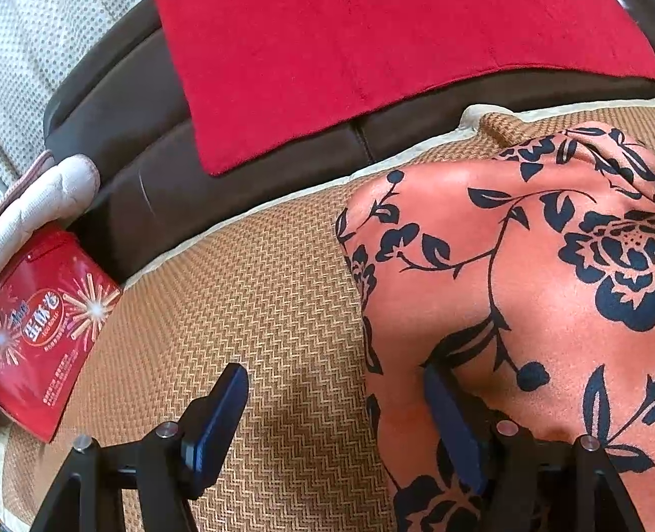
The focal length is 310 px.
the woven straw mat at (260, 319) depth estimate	24.3 centimetres
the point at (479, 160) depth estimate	17.2 centimetres
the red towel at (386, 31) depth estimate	34.4 centimetres
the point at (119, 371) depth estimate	28.9 centimetres
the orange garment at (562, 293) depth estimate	9.3 centimetres
